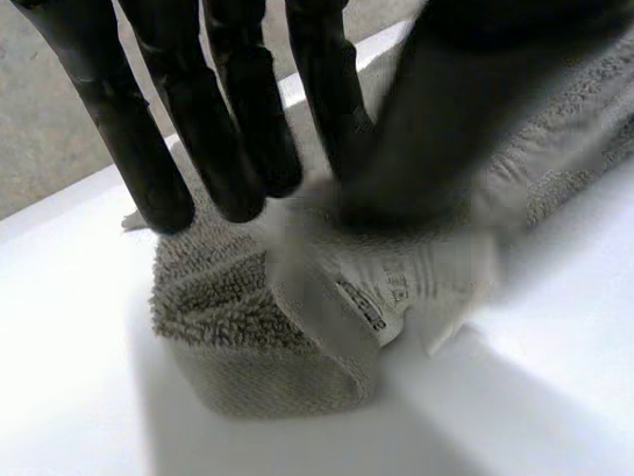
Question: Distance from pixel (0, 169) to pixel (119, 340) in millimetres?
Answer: around 373 mm

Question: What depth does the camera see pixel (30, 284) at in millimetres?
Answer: around 387 mm

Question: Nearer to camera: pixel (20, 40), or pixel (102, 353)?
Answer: pixel (102, 353)

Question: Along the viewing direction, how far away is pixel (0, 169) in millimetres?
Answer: around 536 mm

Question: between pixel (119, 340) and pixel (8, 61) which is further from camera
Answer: pixel (8, 61)

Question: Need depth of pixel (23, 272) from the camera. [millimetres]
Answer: around 407 mm

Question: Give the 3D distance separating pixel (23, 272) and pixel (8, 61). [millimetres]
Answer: around 272 mm

